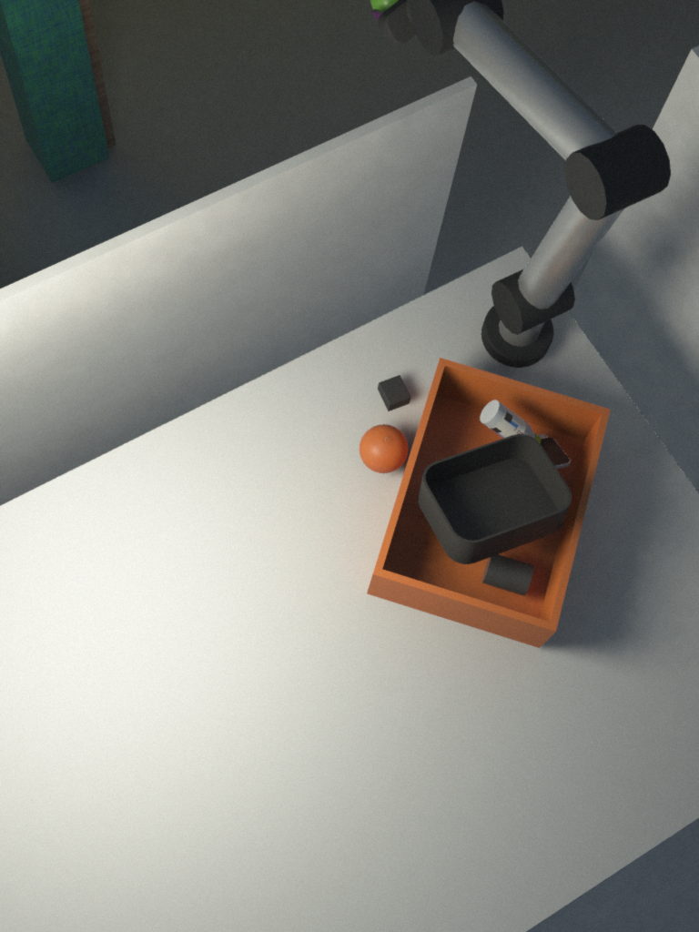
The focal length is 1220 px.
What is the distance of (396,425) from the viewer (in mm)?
2143

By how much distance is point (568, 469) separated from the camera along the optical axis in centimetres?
213.2

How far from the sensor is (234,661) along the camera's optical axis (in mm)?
1974

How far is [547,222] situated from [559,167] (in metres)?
0.19

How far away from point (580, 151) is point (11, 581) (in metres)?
1.12

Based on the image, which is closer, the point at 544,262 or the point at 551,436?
the point at 544,262

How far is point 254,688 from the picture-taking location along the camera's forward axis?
1.96m

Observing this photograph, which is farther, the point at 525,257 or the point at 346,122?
the point at 346,122

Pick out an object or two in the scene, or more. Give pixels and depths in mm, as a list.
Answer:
- block [394, 393]: 2133 mm
- bottle [505, 420]: 2022 mm

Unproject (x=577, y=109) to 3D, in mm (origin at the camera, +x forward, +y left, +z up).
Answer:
(1674, -314, 490)

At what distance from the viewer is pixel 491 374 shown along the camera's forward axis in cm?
205.7

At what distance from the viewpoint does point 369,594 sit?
202.9cm

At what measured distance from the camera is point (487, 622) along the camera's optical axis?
1969 millimetres

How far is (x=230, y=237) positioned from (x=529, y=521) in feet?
2.42

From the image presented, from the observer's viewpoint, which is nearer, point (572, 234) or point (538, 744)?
point (572, 234)

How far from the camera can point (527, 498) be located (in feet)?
6.58

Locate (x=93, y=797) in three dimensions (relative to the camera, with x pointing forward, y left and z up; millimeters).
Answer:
(1883, 397, -513)

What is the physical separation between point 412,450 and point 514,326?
0.940ft
